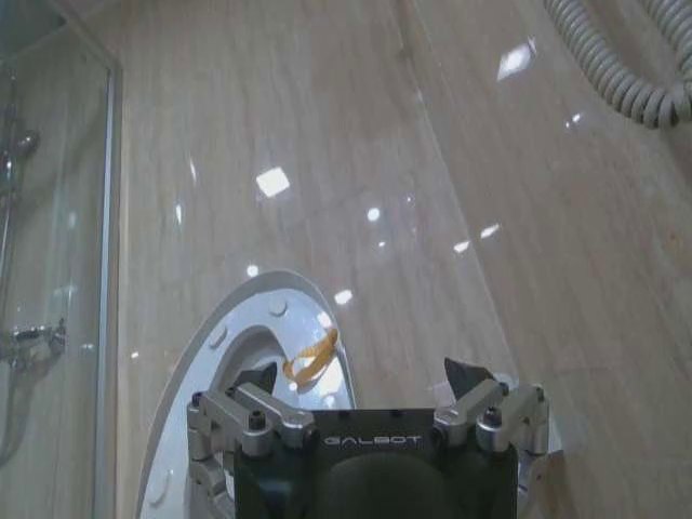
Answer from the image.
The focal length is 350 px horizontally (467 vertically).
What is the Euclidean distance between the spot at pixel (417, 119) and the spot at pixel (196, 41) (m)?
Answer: 0.953
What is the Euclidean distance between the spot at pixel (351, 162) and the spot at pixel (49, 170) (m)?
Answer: 0.931
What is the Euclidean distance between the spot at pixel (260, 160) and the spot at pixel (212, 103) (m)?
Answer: 0.309
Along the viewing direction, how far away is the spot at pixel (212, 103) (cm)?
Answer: 125.8
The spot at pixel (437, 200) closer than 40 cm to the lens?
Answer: No.
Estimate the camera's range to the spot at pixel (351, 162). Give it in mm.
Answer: 1018
